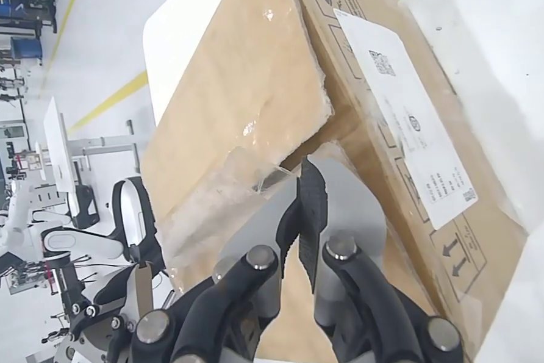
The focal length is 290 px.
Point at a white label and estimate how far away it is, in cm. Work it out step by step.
Location: (408, 114)
Edges: (366, 20), (457, 215)
Size in the image = sqrt((457 - 366)**2 + (215 - 20)**2) = 215 px
Actual size ~ 13.0 cm
Depth = focal length * actual size / size in the image = 290 * 13.0 / 215 = 17.5 cm
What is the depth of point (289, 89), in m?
0.135
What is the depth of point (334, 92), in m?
0.139
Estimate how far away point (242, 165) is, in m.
0.146
